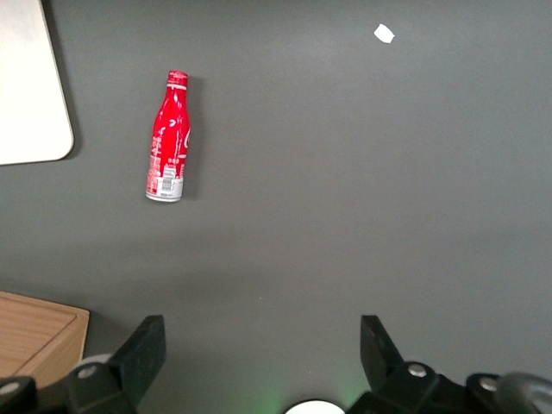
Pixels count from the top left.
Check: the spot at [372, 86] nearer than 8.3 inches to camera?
No.

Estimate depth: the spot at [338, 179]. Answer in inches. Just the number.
21.5

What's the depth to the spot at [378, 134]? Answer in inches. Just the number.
20.9

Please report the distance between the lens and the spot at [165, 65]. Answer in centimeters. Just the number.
49.3

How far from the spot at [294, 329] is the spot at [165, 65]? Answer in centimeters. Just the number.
49.2

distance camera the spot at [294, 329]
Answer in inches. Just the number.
24.0

